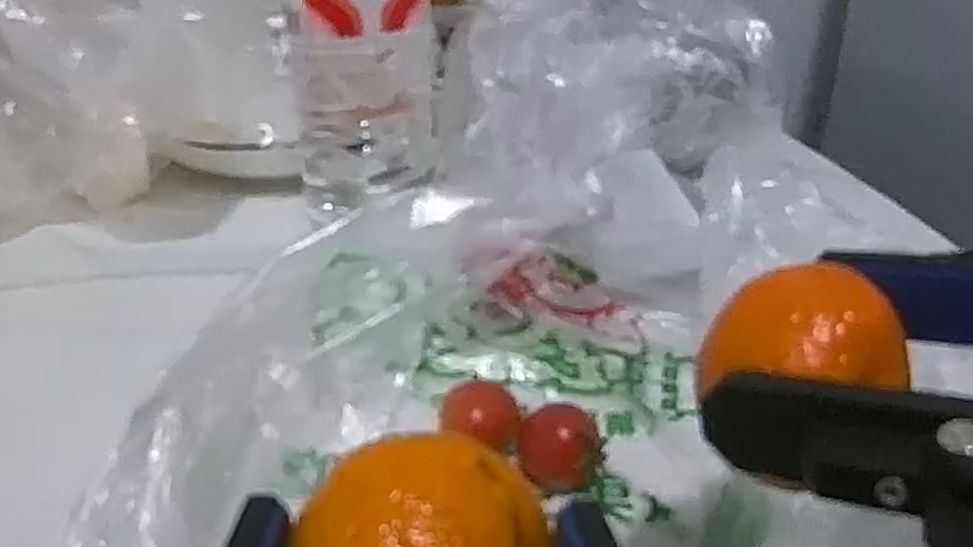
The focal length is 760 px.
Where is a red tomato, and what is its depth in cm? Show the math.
Location: (557, 439)
Edge pixels: (559, 404), (559, 491)
Size in the image = 491 − 404 = 87 px
Physical size ≈ 2.9 cm
Distance = focal length × physical size / size in the image = 760 × 2.9 / 87 = 25.3 cm
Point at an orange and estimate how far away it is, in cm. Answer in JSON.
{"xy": [420, 546], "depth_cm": 10.5}
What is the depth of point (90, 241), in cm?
38.5
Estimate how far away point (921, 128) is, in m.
0.526
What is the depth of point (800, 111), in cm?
88.3
